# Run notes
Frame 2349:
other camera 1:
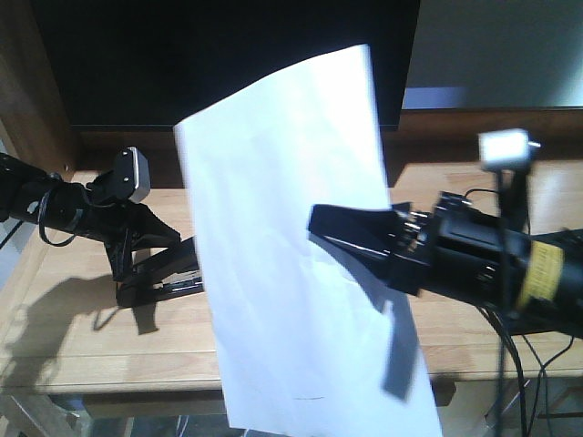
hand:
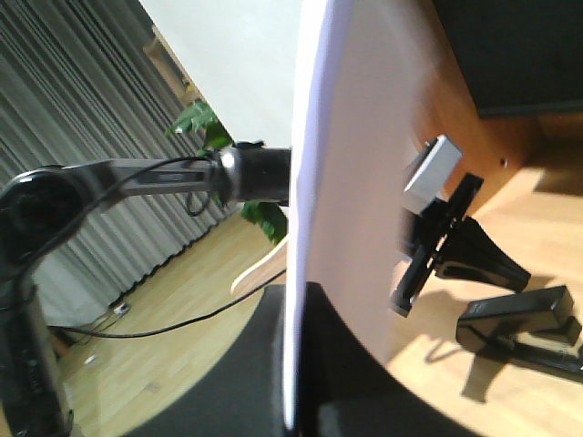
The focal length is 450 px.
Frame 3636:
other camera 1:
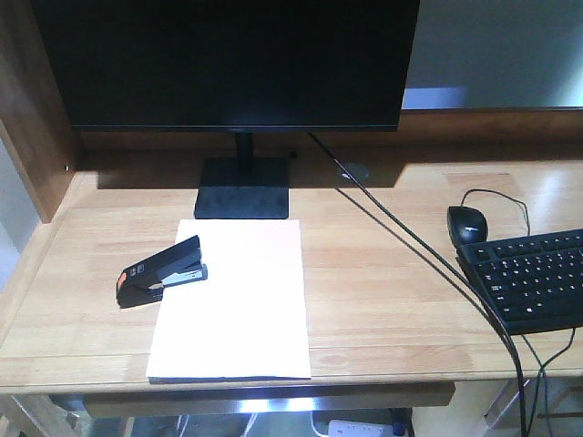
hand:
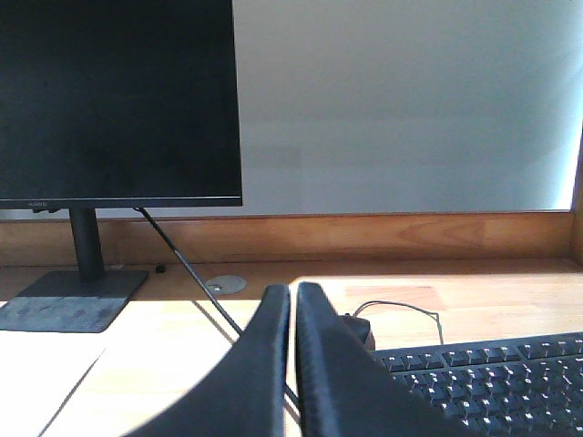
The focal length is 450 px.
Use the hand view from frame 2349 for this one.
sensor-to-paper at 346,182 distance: 12.4 cm
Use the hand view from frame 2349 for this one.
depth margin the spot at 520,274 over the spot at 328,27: 30.6 cm
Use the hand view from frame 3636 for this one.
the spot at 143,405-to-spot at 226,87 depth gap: 9.2 cm
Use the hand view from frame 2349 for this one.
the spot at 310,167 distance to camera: 10.0 cm
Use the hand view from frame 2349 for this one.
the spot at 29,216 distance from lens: 35.5 cm
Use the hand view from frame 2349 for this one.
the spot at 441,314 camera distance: 58.2 cm
